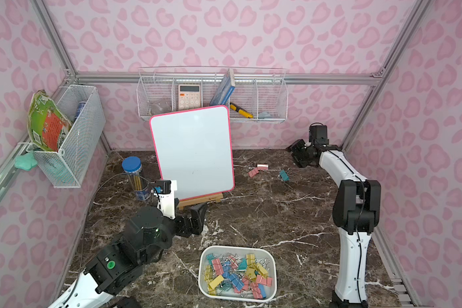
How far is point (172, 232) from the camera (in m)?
0.57
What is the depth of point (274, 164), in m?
1.17
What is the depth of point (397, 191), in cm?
93.2
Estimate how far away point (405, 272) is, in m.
0.89
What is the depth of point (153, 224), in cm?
47.2
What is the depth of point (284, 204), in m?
1.03
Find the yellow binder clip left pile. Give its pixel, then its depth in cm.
(212, 281), 77.9 cm
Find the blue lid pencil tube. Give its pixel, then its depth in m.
(132, 166), 0.905 m
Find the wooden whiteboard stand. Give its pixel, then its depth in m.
(215, 197), 0.990 m
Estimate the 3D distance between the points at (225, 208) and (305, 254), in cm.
34.3
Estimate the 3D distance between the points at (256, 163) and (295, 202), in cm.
25.9
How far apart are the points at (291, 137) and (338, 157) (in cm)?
50.6
